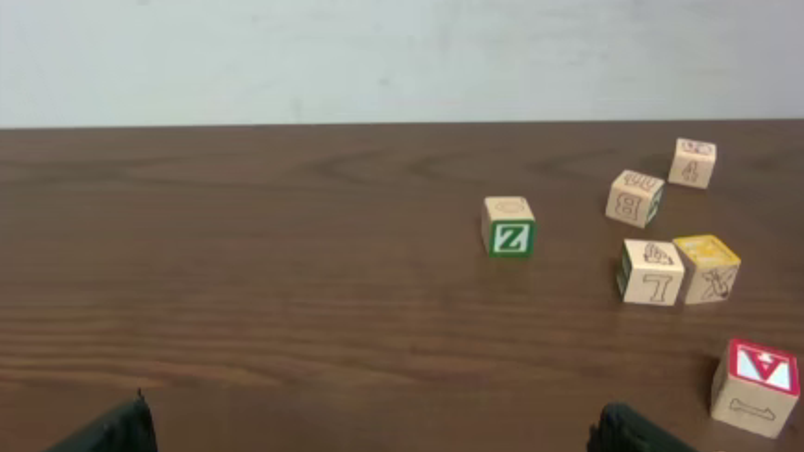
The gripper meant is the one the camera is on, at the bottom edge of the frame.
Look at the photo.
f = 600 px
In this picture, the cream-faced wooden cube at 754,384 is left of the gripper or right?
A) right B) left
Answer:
A
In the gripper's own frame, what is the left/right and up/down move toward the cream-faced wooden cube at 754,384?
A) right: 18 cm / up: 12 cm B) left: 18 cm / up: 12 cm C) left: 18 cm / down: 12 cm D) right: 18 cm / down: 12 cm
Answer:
D
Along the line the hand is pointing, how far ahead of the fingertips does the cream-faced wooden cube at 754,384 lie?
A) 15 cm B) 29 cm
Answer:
A
